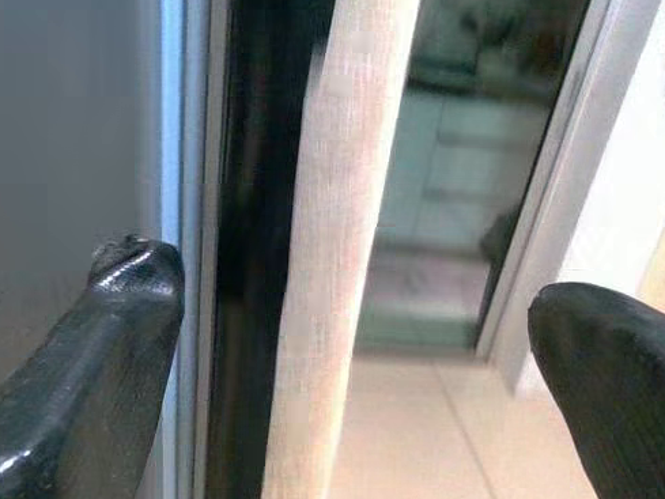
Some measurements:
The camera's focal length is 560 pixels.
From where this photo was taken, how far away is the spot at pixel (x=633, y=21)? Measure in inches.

approximately 43.6 inches

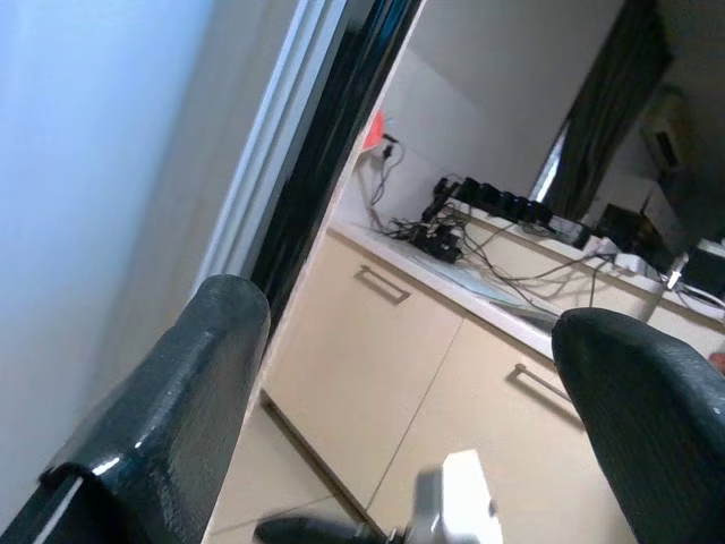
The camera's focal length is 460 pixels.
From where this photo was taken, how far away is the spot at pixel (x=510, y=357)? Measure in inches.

approximately 40.0 inches

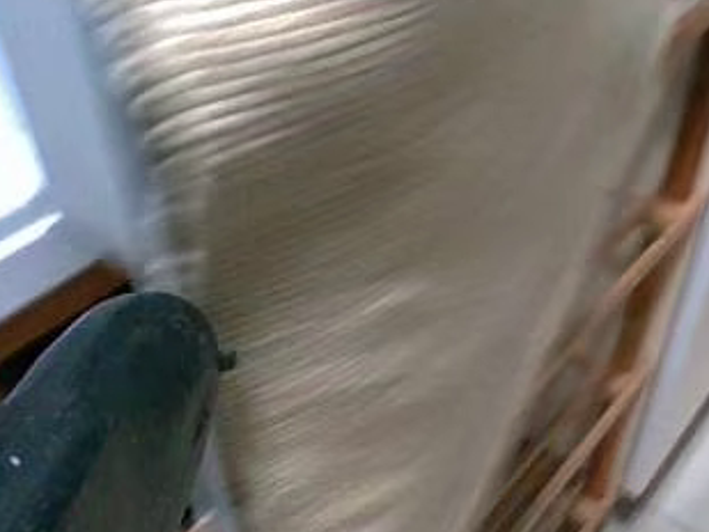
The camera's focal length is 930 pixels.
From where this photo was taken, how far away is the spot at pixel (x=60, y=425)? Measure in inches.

approximately 2.8 inches

